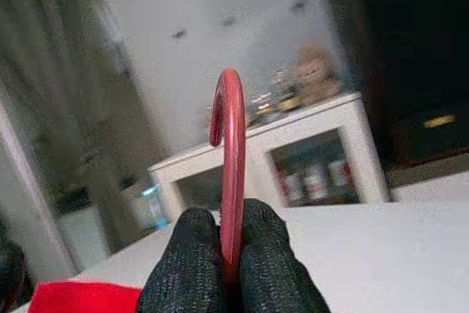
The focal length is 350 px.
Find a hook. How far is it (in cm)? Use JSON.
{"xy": [230, 123], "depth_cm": 7.6}
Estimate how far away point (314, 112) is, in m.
1.069
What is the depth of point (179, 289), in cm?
6.1
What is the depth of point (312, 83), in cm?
128.0
